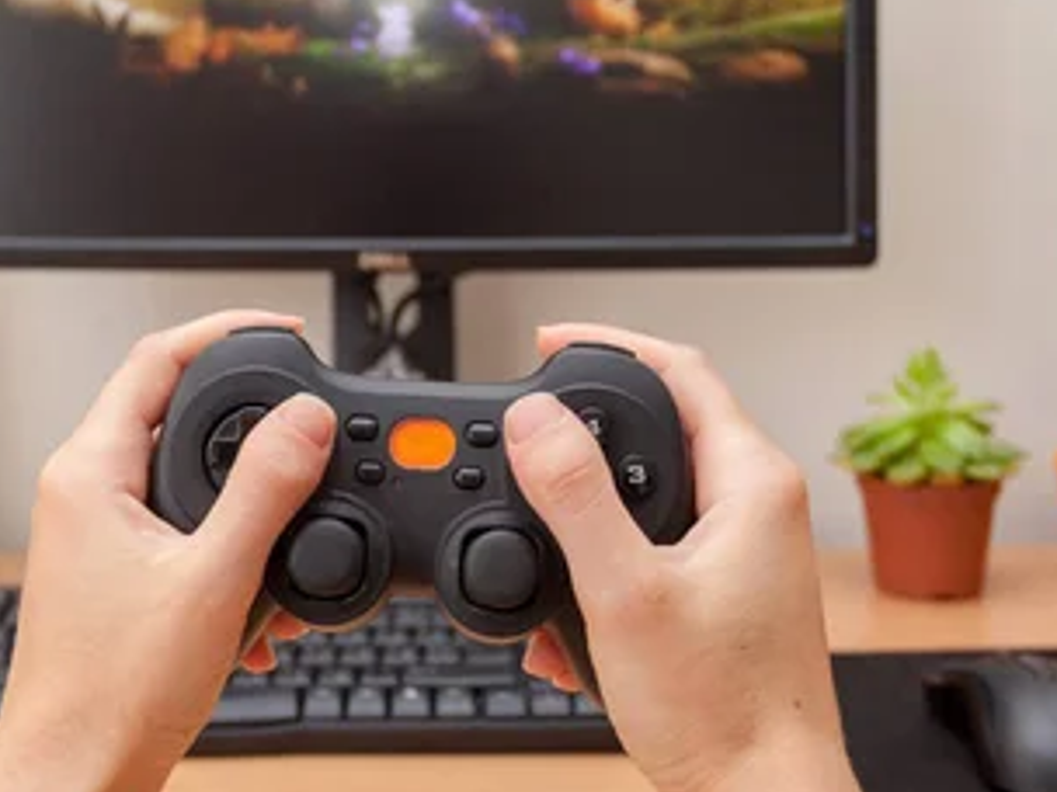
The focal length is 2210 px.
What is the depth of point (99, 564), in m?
0.703
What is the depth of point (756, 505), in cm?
70.9
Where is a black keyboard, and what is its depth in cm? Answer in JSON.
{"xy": [276, 706], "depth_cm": 92.7}
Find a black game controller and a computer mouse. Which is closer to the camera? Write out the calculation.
Black game controller: pixel (418, 484), depth ≈ 74.9 cm
Computer mouse: pixel (1041, 731), depth ≈ 88.3 cm
Compare the depths: 74.9 < 88.3
Answer: black game controller
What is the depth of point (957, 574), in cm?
112.9
